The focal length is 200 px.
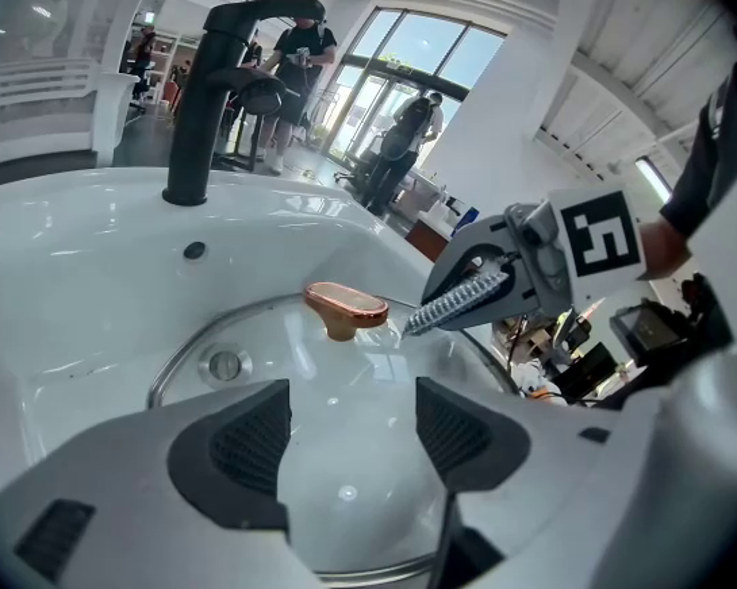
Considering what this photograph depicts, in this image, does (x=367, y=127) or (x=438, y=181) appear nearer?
(x=438, y=181)

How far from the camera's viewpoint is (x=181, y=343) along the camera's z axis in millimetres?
169

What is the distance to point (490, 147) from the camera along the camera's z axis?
2.424 m

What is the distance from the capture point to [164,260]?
4.85 inches

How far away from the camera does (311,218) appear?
0.853 feet

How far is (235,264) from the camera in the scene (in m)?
0.194

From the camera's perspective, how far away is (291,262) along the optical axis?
10.47 inches

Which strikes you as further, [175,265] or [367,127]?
[367,127]

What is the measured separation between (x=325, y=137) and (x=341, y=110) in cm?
72.1

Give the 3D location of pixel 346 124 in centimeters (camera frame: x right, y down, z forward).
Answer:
(-40.1, -370.7, 353.8)

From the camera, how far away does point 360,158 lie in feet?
9.620

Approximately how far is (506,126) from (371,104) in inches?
105.68

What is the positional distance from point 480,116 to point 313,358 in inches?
154.19

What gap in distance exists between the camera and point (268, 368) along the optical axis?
217 mm

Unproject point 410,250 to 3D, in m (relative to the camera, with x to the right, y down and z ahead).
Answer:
(0.081, -0.084, 0.381)

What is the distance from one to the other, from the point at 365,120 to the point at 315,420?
4.894 m

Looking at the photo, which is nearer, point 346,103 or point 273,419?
point 273,419

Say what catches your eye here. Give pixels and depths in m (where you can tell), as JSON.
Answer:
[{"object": "knob", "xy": [346, 308], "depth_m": 0.140}, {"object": "black faucet", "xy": [215, 92]}, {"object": "lid", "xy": [321, 391], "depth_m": 0.222}]
